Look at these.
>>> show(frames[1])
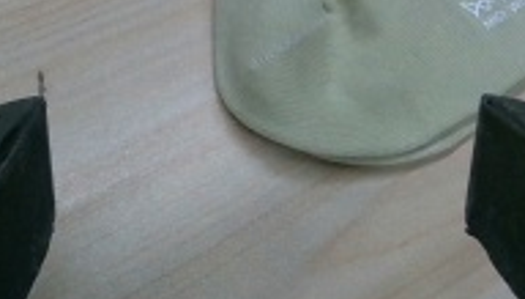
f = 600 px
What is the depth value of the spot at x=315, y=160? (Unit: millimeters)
134
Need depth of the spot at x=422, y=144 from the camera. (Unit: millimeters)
142
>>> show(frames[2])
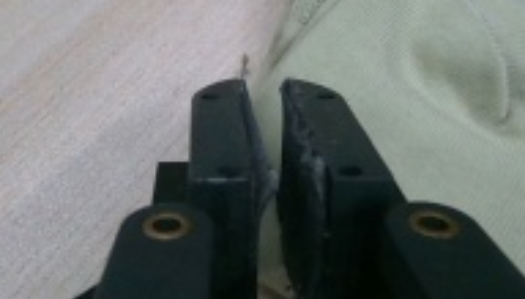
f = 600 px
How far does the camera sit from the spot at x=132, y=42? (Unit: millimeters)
128
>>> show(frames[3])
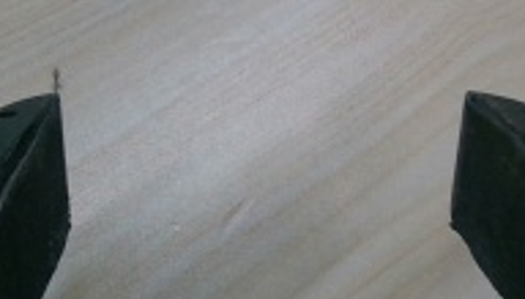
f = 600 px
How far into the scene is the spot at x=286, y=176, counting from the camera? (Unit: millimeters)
134
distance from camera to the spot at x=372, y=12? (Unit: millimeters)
158
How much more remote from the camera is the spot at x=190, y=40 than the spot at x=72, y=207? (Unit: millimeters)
21
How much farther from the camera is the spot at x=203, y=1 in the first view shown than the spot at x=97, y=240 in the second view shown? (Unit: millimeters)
31
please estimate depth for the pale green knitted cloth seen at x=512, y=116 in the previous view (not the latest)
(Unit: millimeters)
120
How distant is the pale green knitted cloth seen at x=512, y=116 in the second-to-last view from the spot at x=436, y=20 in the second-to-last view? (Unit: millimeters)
24
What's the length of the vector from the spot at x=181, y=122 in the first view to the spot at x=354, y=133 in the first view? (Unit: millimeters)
40
